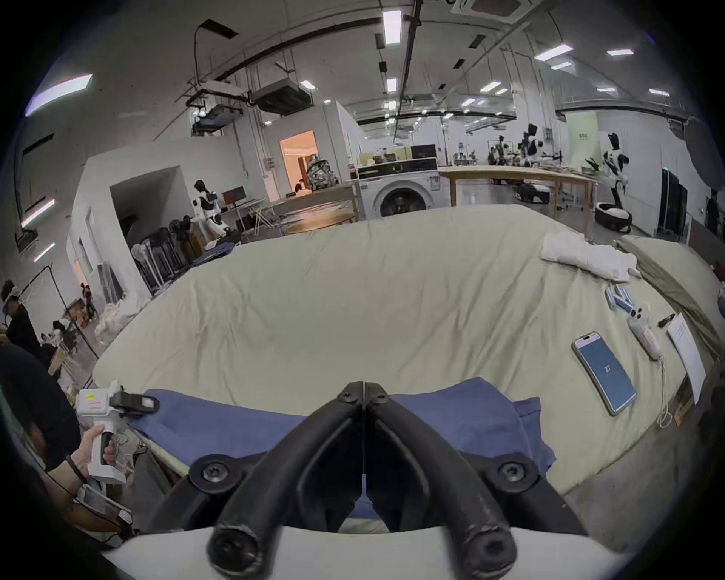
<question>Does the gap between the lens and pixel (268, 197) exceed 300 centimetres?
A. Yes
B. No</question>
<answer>A</answer>
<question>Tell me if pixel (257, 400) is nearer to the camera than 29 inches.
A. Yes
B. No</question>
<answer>A</answer>
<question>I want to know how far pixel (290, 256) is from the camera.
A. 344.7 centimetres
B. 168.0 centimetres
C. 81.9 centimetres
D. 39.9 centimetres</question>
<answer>C</answer>
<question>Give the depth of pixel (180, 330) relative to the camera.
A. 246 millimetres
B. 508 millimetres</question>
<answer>B</answer>
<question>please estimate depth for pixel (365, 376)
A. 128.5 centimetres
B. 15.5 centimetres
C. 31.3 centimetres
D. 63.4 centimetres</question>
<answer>C</answer>
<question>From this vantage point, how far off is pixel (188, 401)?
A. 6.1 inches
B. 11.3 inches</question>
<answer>B</answer>
